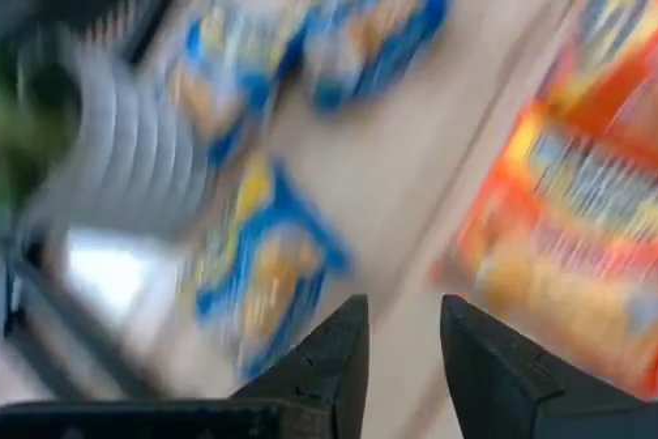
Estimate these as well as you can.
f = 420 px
> How far forward must the end effector still travel before its fingertips draw even with the orange packet at 588,246? No need to be exact.
About 12cm, forward only.
> How far must the arm move sideways so the gripper is aligned with the blue-and-yellow noodle packet at 268,256? No need to be exact.
Around 8cm to the left.
> Could you estimate how far the blue packet at 242,46 is from the fingertips of the gripper? No need to be exact.
31cm from the fingertips.
> Is the orange packet at 588,246 on the gripper's right or left side?
Right, that's it.
